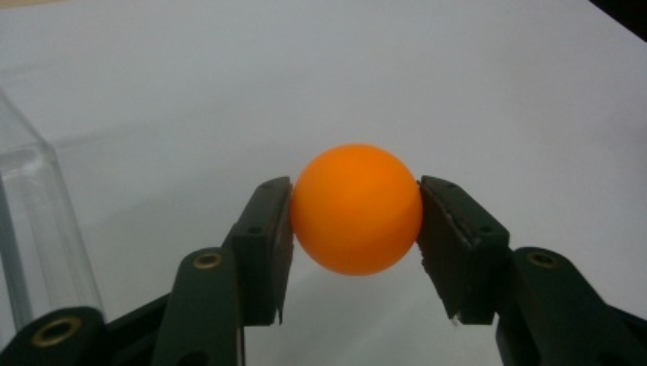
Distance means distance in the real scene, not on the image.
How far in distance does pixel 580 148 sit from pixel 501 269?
276 mm

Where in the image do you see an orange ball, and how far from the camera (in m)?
(356, 208), 0.082 m

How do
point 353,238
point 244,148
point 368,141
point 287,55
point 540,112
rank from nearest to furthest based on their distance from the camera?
point 353,238
point 244,148
point 368,141
point 287,55
point 540,112

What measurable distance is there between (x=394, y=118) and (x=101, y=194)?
7.59 inches

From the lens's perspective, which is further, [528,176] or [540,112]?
[540,112]

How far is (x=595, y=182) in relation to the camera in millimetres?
259

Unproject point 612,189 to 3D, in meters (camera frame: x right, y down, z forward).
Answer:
(0.229, 0.006, 0.258)

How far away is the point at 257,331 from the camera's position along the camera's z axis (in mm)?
157

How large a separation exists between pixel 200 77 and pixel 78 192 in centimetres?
10.4

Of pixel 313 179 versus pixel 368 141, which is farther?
pixel 368 141

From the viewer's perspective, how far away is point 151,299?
0.15 meters

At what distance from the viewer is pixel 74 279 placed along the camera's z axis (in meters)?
0.15

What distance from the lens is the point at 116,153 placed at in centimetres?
18.6

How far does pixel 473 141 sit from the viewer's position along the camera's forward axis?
252mm

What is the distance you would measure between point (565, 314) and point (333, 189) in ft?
0.17

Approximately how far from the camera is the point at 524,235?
218 mm

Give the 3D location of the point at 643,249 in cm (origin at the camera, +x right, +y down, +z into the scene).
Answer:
(22.9, 4.8, 23.5)

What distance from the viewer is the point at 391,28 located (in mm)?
298
